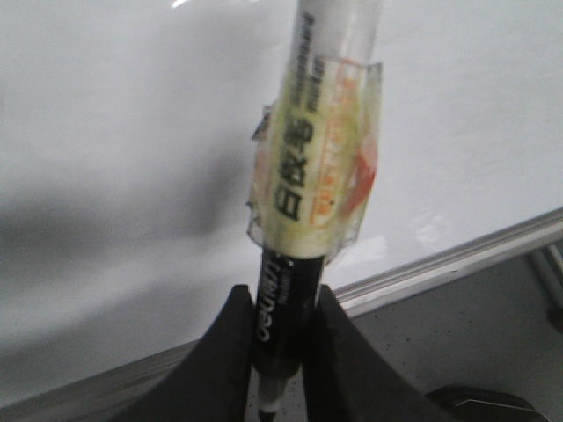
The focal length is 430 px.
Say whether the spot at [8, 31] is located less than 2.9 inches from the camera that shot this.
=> Nope.
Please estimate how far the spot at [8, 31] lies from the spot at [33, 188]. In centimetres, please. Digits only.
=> 4.8
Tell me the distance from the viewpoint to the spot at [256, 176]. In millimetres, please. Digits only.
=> 99
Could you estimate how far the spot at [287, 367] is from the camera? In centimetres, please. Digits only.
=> 10.2
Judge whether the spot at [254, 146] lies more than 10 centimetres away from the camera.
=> Yep.
